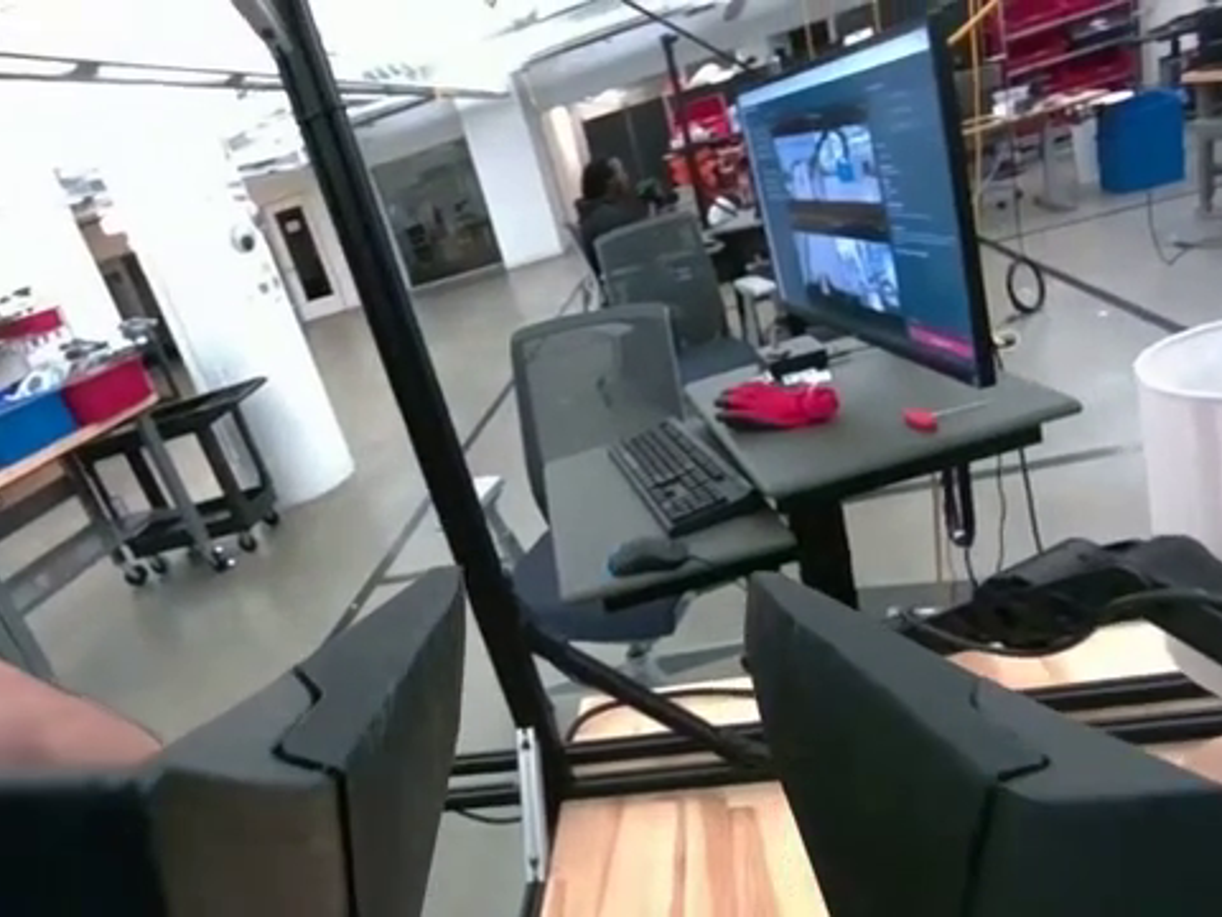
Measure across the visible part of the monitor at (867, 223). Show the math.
True size ≈ 40.8 cm
Edges: (839, 55), (888, 349)
Size in pixels = √((888 - 839)² + (349 - 55)²) = 298 px
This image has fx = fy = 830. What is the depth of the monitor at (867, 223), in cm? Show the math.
Depth = focal length · true size / size in pixels = 830 · 40.8 / 298 = 113.6 cm
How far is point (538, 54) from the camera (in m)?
5.46
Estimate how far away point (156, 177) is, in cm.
441.3
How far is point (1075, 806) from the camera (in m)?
0.05
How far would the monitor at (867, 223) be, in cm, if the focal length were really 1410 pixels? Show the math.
Depth = focal length · true size / size in pixels = 1410 · 40.8 / 298 = 193.0 cm
